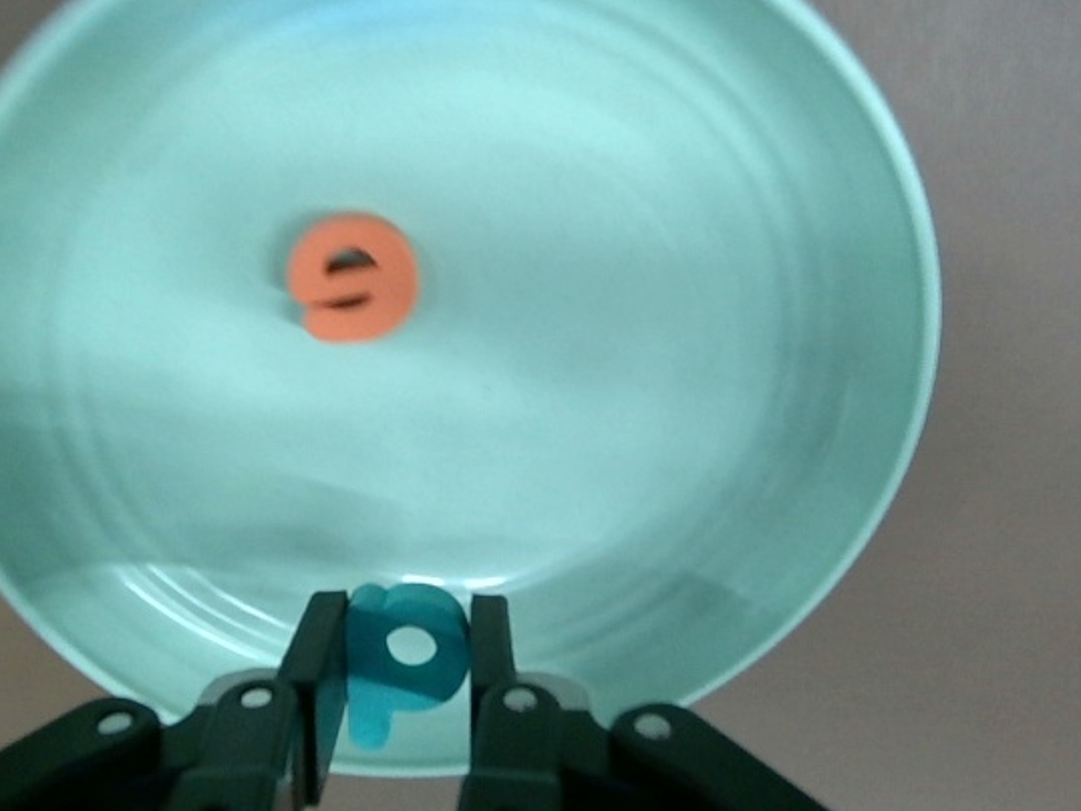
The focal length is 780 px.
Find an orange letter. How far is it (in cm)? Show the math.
Pixel: (353, 276)
Edges: (288, 278), (417, 278)
Apparent size = 417 - 288 = 129 px
Actual size ≈ 2.6 cm
Distance from the camera = focal length · actual size / apparent size = 780 · 2.6 / 129 = 15.7 cm
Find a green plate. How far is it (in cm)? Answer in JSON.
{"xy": [635, 421], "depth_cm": 18.2}
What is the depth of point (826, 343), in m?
0.169
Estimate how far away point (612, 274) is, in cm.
16.5
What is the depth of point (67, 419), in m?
0.162
